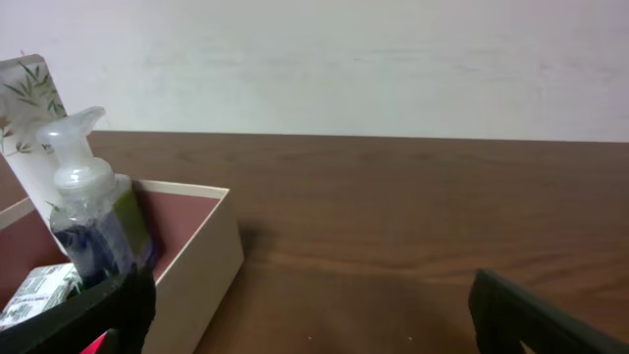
Query: You're trying to reach the box at (191, 220). Move left or right?
Result: Left!
Query: You're trying to reach the bottle at (96, 222). Move left or right?
Result: Left!
Query: You're trying to reach the Pantene tube at (31, 106). Move left or right?
Result: Left!
Query: Identify whether the end effector should move up or down in the wrist image to point at the Pantene tube at (31, 106).
Result: Up, as the camera sees it.
Query: How far from the camera would you say the box at (191, 220) is? No need to be exact.
Result: The box at (191, 220) sits about 320 millimetres away.
Query: how far forward along the tool axis is the Pantene tube at (31, 106) relative to the finger tips
No need to be exact.
Result: Looks like 189 millimetres.
